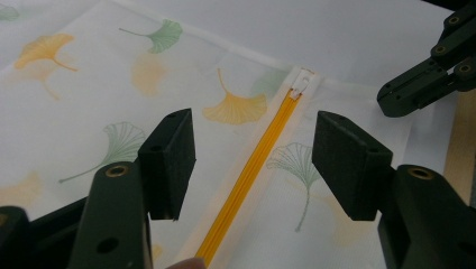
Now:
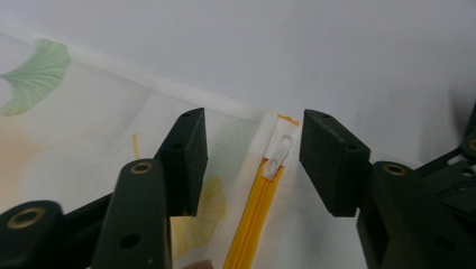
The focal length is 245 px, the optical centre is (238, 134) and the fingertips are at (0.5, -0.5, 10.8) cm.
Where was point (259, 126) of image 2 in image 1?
[287, 75]
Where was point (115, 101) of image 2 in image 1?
[205, 54]
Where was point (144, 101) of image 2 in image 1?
[221, 56]
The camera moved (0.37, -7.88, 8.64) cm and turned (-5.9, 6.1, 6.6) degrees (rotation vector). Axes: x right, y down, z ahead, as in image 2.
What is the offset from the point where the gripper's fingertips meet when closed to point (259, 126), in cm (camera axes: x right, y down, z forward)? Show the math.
Same point in image 1: (287, 75)
Lens distortion: small
Without the rotation = (287, 75) rotated by (5.9, -6.1, -6.6) degrees = (253, 45)
Parallax in y = 45 - 126 = -81 px
Pixels from centre = 45 - 134 = -89 px
Depth = (focal length * move down - pixels from centre * move ahead) / parallax = (245 * (-7.88) - (-89) * 8.64) / (-81) = (-1930.6 - (-768.96)) / (-81) = -1161.64 / (-81) = 14.3 cm
Right of the camera = (x - centre x) * depth / focal length = (259 - 238) * 14.3 / 245 = 1.2 cm
Down from the camera = (y - centre y) * depth / focal length = (126 - 134) * 14.3 / 245 = -0.5 cm
Offset = (right, down, depth) - fingertips = (1.2, -0.5, 14.3) - (0.5, -0.5, 10.8) = (0.7, 0.0, 3.5) cm
Between the fingers? no
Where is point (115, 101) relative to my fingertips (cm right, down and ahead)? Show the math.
Same point in image 1: (205, 54)
Lens distortion: small
Without the rotation = (205, 54) rotated by (5.9, -6.1, -6.6) degrees = (165, 29)
Parallax in y = 29 - 101 = -72 px
Pixels from centre = 29 - 134 = -105 px
Depth = (focal length * move down - pixels from centre * move ahead) / parallax = (245 * (-7.88) - (-105) * 8.64) / (-72) = (-1930.6 - (-907.2)) / (-72) = -1023.4 / (-72) = 14.2 cm
Right of the camera = (x - centre x) * depth / focal length = (115 - 238) * 14.2 / 245 = -7.1 cm
Down from the camera = (y - centre y) * depth / focal length = (101 - 134) * 14.2 / 245 = -1.9 cm
Offset = (right, down, depth) - fingertips = (-7.1, -1.9, 14.2) - (0.5, -0.5, 10.8) = (-7.6, -1.4, 3.4) cm
Between the fingers? no
